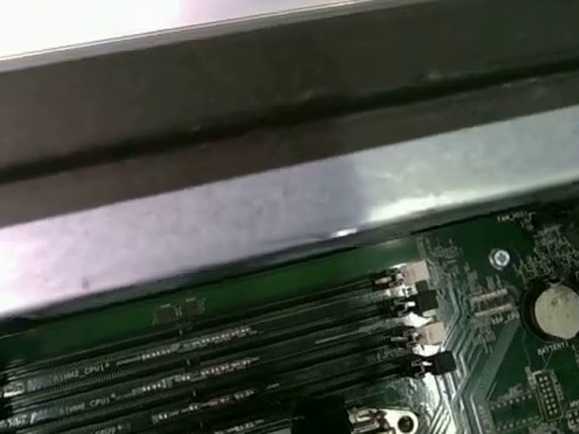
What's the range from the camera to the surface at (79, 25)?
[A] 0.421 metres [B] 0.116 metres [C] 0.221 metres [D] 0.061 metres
C
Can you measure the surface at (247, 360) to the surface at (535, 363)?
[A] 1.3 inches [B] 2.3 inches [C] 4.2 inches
C
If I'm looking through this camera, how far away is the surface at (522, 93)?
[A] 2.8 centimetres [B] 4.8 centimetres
B
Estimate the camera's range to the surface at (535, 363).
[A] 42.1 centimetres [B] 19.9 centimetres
B
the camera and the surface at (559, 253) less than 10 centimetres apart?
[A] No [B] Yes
A
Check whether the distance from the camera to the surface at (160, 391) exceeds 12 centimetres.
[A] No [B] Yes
B
